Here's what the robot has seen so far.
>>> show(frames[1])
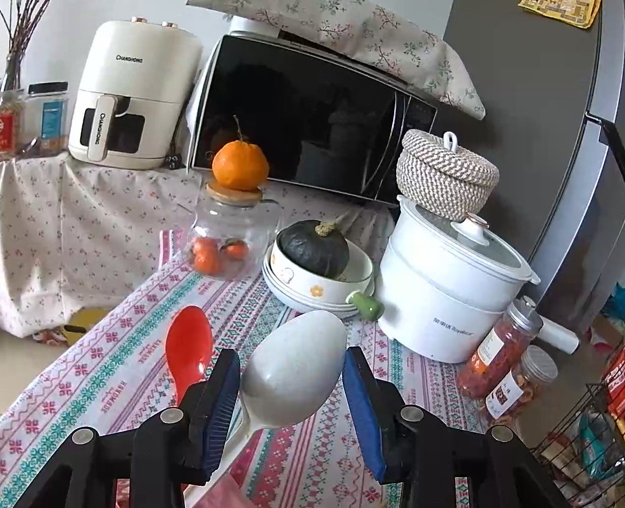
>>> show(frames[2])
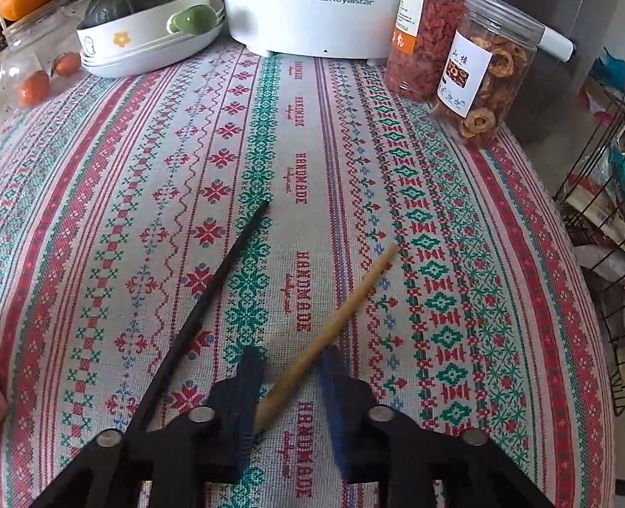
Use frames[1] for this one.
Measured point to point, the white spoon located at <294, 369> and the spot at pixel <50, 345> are 74.2cm apart.
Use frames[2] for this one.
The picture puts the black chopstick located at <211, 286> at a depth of 13.5cm.
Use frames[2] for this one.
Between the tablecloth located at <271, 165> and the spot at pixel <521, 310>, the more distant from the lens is the tablecloth located at <271, 165>.
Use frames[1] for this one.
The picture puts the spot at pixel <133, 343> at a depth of 28.6cm.
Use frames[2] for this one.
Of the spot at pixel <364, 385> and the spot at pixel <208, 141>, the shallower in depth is the spot at pixel <364, 385>.
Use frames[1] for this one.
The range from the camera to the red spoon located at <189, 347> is 15.3cm.
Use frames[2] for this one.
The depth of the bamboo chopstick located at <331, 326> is 13.0cm.
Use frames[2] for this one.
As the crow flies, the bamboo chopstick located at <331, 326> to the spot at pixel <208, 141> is 14.4cm.
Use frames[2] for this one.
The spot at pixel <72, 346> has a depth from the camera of 11.4cm.
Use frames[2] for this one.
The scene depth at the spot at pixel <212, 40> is 26.3cm.
